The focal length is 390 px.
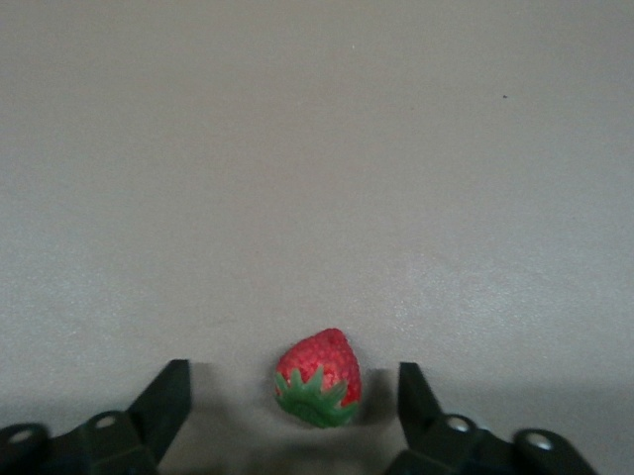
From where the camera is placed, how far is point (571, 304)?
0.170 meters

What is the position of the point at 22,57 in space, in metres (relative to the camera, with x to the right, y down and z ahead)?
(-0.143, -0.089, 0.184)

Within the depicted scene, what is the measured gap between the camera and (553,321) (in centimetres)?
16.7

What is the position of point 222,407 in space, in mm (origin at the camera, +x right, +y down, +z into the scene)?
(-37, 63, 145)

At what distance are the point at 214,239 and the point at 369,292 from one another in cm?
7.0

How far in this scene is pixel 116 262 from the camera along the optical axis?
0.520 feet

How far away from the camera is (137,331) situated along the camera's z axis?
0.495 ft

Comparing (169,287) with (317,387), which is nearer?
(317,387)

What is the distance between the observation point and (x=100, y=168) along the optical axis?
170 mm

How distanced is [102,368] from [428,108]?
0.188 metres

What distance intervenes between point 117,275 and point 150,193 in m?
0.038

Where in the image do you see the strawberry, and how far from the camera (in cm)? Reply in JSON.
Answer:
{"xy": [318, 379], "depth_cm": 12.9}

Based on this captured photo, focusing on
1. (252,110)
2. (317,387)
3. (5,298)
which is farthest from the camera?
(252,110)

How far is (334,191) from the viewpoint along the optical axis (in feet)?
0.581

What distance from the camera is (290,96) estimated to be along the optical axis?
191mm

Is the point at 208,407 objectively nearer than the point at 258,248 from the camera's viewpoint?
Yes

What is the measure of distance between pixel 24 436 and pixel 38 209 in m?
0.100

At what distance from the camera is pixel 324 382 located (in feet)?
0.422
